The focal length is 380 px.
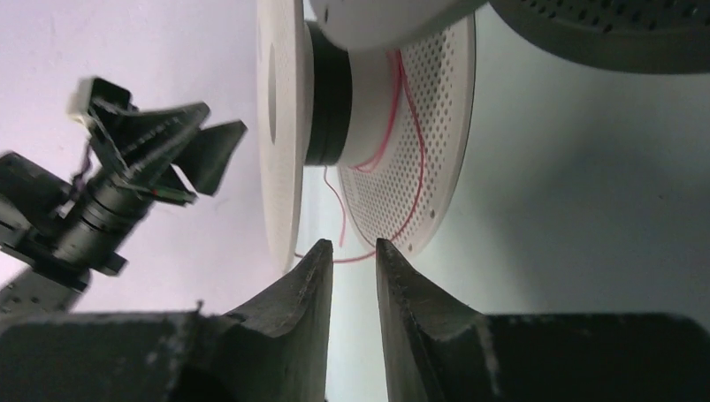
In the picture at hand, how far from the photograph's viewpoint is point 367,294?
0.874 feet

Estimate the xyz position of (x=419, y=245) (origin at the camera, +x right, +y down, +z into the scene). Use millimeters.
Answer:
(31, 21, 183)

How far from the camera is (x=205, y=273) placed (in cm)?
72.9

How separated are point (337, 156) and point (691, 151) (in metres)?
0.15

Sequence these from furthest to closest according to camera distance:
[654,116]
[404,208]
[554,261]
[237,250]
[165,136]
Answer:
[237,250]
[165,136]
[404,208]
[554,261]
[654,116]

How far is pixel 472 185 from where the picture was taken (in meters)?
0.14

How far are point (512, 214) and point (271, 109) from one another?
0.15 metres

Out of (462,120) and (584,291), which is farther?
(462,120)

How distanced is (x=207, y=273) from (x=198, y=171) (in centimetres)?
43.2

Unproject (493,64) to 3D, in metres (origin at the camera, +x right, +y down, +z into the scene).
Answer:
(0.048, -0.047, 0.130)

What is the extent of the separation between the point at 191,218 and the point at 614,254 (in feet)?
2.30

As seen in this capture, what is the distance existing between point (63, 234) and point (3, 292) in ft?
0.22

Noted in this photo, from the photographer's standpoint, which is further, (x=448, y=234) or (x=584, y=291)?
(x=448, y=234)

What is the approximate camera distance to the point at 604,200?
9.2 centimetres

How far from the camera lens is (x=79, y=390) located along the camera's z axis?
1.19 inches

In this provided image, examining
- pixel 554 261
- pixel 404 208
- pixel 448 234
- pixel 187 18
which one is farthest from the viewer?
pixel 187 18

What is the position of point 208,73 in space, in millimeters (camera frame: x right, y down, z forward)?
(-242, -210, 627)

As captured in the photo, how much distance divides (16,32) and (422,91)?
2.162 ft

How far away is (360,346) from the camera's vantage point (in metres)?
0.28

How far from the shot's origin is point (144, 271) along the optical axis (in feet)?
2.28

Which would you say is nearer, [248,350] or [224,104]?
[248,350]

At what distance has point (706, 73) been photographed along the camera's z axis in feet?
0.23

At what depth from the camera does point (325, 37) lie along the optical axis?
0.621 ft
